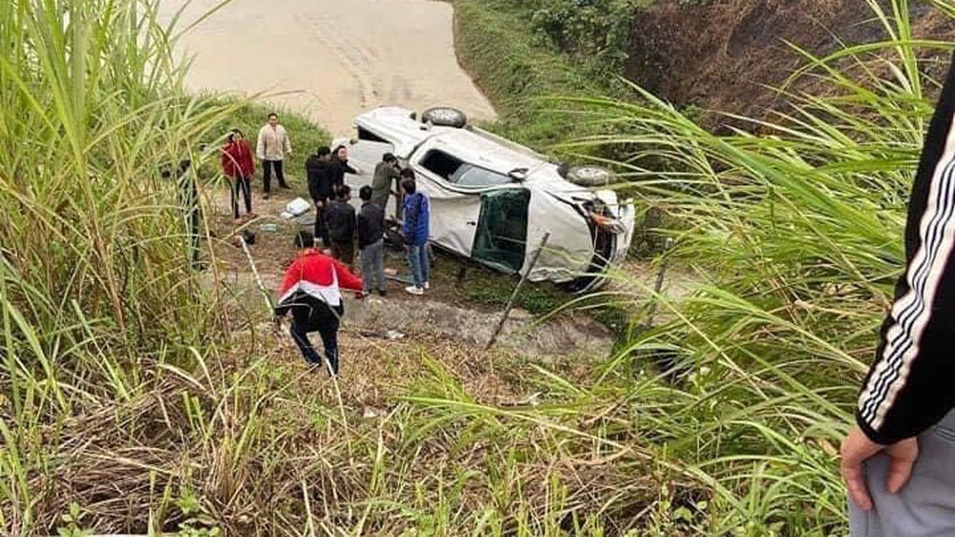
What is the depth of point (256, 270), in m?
3.348
